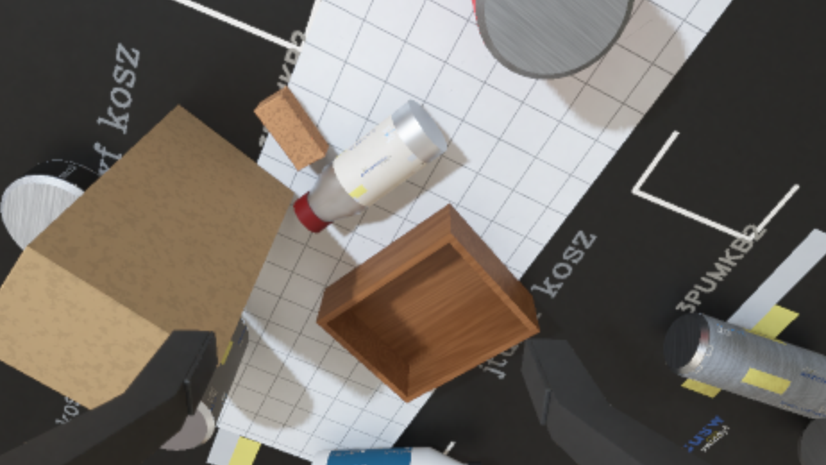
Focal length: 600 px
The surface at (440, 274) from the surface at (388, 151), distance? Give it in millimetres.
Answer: 134 millimeters
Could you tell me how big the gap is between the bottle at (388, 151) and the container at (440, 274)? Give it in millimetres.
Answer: 45 millimeters
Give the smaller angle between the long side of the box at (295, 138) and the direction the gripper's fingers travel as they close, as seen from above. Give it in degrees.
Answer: 57 deg
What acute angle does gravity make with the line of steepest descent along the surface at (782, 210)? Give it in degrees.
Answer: 90 deg
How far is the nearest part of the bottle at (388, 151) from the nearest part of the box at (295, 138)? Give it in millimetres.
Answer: 6 millimeters
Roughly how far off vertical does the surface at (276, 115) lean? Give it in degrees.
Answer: 90 deg
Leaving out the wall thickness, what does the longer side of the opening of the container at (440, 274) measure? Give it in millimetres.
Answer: 124 millimeters
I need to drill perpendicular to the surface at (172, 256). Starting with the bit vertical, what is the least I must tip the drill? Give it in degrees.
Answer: 90 deg
